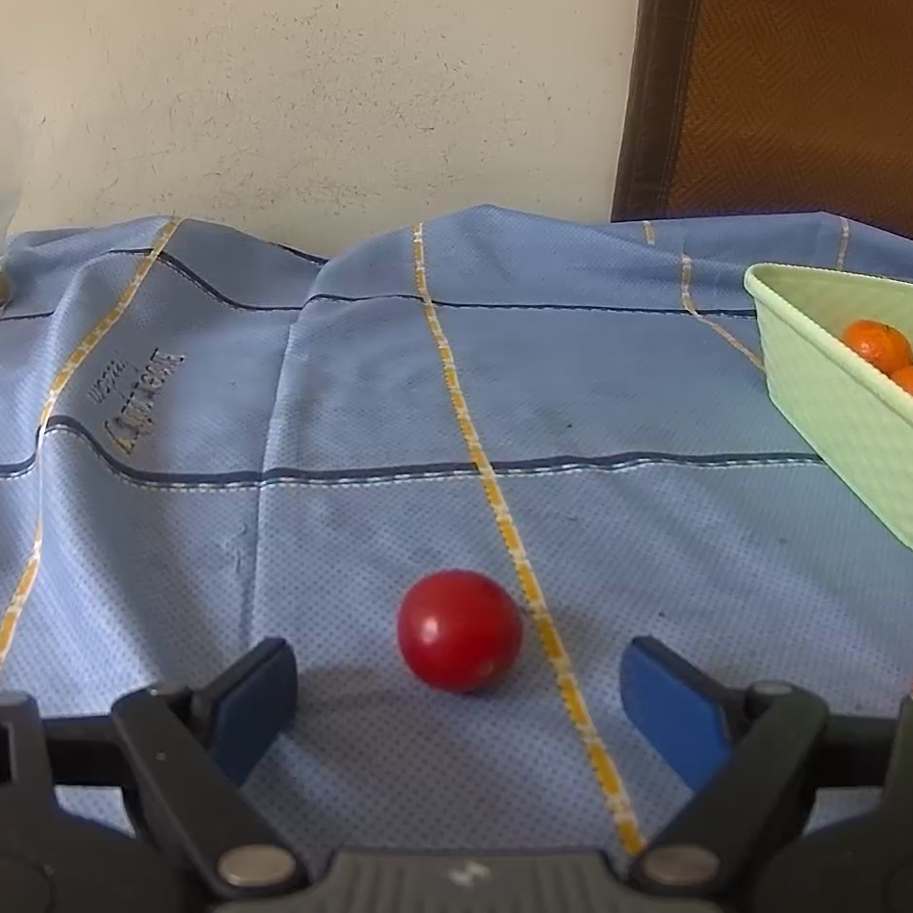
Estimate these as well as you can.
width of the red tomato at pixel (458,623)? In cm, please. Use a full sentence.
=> For the red tomato at pixel (458,623), the width is 2.6 cm.
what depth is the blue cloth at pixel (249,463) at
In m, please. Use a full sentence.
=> The blue cloth at pixel (249,463) is at a depth of 0.226 m.
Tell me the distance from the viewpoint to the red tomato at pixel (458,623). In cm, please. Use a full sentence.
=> The red tomato at pixel (458,623) has a depth from the camera of 14.7 cm.
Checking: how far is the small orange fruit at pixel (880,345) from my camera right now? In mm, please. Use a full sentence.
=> Relative to the camera, the small orange fruit at pixel (880,345) sits at a depth of 278 mm.
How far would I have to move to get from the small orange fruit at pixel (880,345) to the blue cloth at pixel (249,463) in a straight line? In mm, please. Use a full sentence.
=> As the crow flies, the small orange fruit at pixel (880,345) to the blue cloth at pixel (249,463) is 266 mm.
